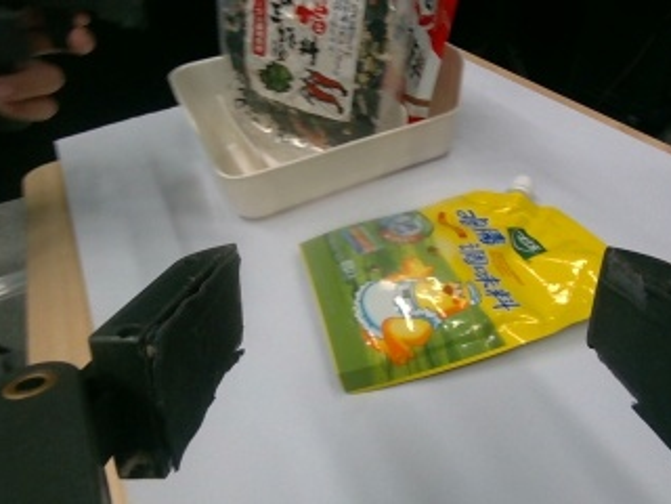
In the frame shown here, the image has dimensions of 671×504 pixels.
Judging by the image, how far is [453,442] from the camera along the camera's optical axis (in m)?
0.236

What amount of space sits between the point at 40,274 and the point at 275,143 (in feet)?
0.755

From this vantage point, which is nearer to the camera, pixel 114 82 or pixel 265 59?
pixel 265 59

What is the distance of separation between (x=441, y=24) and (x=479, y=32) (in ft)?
4.487

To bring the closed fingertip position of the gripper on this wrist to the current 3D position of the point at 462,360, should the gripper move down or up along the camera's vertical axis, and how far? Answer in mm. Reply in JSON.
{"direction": "down", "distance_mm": 57}

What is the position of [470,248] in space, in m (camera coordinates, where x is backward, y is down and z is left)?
(-0.311, -0.002, -0.094)

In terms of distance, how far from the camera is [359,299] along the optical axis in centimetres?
29.0

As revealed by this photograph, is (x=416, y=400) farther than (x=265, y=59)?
No

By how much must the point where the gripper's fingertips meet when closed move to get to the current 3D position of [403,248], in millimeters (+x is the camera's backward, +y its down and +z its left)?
(-203, -9, -30)

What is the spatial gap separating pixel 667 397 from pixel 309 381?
224 mm

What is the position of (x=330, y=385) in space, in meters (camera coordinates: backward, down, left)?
(-0.271, 0.079, 0.003)

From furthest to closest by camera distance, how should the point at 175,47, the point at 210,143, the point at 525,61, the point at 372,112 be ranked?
the point at 525,61 → the point at 175,47 → the point at 210,143 → the point at 372,112

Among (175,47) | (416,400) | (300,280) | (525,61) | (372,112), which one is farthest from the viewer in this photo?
(525,61)

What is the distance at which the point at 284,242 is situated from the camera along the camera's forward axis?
36.8cm

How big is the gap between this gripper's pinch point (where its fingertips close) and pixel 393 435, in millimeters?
162

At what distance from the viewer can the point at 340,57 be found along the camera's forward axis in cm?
35.5

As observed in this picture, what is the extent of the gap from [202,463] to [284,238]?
0.584 feet

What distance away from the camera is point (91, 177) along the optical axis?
18.57 inches

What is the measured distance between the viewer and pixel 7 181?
1329 millimetres

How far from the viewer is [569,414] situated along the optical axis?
238 millimetres

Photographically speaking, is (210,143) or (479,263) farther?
(210,143)

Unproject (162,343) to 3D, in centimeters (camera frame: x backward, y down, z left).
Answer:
(-6.6, 1.3, 2.4)

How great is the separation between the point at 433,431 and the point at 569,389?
0.271 feet

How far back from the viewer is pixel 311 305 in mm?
318

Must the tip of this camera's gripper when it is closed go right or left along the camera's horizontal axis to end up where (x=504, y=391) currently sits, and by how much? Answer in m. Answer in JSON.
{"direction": "right", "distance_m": 0.079}

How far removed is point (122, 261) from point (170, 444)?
339 mm

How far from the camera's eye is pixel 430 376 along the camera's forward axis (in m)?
0.266
